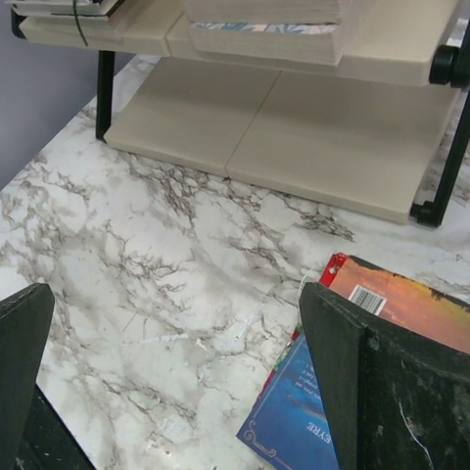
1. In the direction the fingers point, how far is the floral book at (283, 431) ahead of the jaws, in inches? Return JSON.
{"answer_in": 1.0}
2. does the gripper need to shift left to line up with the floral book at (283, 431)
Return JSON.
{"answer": false}
